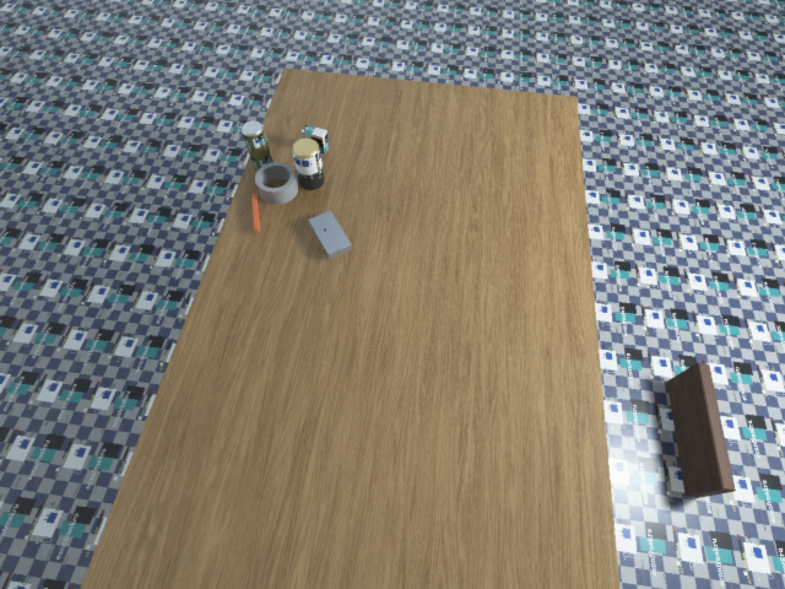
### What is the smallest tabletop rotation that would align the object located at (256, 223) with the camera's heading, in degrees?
13

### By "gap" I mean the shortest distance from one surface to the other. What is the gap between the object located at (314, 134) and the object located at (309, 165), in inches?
3

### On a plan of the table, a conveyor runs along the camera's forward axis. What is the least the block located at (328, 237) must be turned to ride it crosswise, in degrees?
61

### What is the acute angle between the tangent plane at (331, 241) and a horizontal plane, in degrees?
0

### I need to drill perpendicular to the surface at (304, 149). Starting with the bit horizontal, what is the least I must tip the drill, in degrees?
89

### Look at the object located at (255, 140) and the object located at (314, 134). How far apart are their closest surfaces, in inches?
4

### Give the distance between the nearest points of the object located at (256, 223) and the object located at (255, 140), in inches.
3

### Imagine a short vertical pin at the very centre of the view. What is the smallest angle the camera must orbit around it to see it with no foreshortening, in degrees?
61

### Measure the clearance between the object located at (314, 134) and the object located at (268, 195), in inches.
4

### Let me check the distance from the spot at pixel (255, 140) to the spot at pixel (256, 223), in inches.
8

